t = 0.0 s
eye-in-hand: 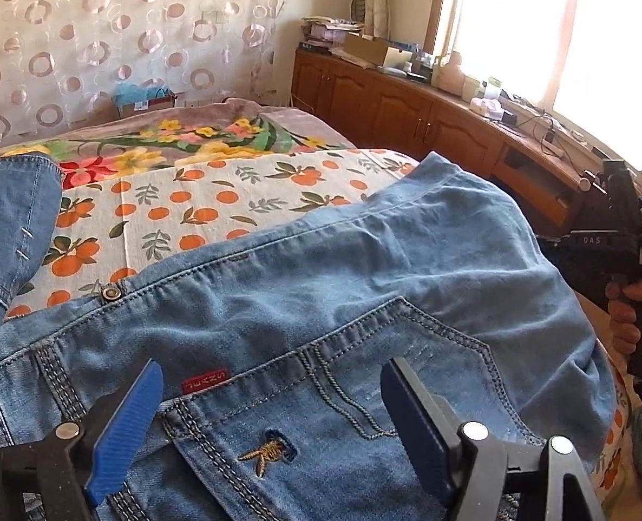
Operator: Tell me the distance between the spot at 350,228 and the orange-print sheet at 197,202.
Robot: approx 5.7 inches
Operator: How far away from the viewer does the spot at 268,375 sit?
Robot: Approximately 5.5 inches.
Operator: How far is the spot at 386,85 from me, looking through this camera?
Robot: It's roughly 58.6 inches from the lens.
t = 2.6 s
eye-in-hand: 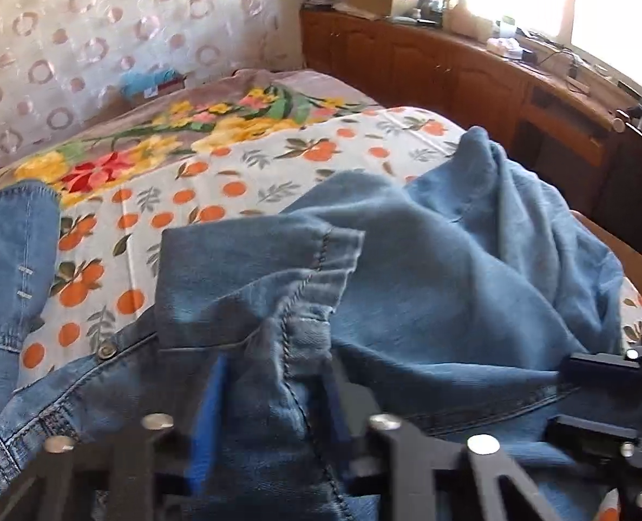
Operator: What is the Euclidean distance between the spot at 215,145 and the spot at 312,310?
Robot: Just about 32.5 inches.
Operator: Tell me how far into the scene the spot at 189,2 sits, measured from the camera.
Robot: Approximately 51.4 inches.
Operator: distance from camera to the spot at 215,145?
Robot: Maybe 32.5 inches.
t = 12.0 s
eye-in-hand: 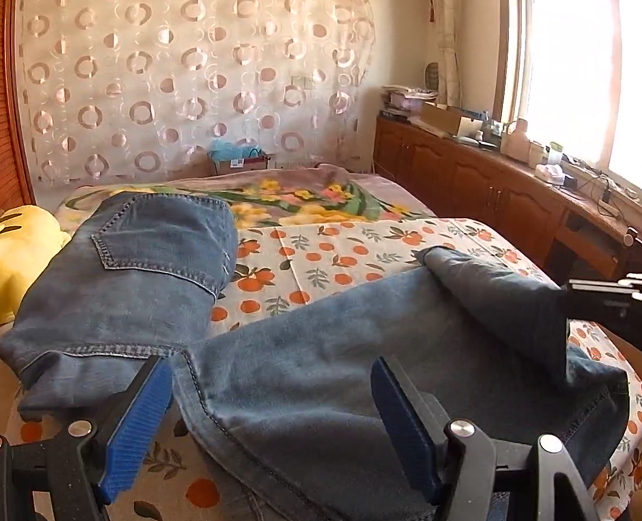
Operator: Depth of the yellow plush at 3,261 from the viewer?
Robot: I'd estimate 16.1 inches.
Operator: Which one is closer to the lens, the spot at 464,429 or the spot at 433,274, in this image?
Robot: The spot at 464,429 is the nearer one.
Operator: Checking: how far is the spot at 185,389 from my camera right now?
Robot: That's 6.3 inches.
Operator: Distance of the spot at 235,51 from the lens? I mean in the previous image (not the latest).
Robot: Roughly 64.2 inches.
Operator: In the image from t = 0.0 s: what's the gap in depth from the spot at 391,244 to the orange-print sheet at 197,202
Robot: 1.8 inches farther.
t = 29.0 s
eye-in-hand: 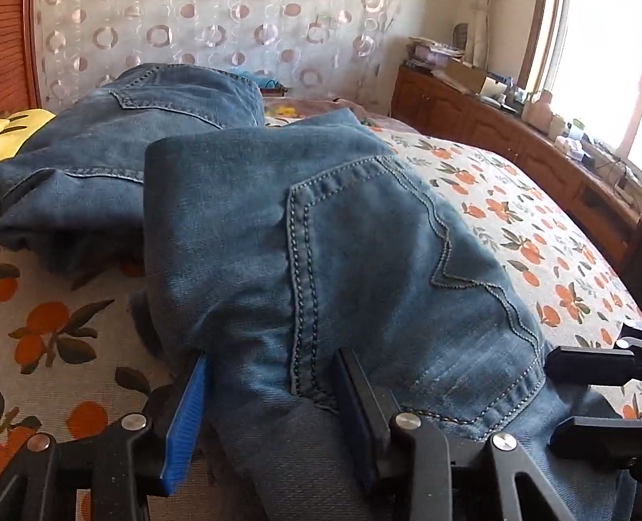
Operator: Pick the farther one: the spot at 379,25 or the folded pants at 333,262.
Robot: The more distant is the spot at 379,25.
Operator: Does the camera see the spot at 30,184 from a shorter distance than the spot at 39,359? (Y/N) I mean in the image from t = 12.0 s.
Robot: N.
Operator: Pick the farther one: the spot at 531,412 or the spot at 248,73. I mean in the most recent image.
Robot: The spot at 248,73 is further away.
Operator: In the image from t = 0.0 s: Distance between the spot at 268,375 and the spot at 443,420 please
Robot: Approximately 3.3 inches.
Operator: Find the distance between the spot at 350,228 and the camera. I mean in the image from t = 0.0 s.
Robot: It's roughly 9.1 inches from the lens.
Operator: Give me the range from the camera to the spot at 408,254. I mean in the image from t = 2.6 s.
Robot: It's about 6.5 inches away.
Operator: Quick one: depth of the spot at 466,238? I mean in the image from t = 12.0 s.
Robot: Approximately 19.9 inches.
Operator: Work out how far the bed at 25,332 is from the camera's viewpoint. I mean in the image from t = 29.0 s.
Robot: Depth: 4.7 inches.
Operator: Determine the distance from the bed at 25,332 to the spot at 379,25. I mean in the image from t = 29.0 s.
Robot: Around 90.5 inches, point to point.
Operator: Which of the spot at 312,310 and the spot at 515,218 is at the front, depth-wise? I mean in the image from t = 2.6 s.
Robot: The spot at 312,310 is in front.
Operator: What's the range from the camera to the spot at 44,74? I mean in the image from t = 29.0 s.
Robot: I'd estimate 46.8 inches.
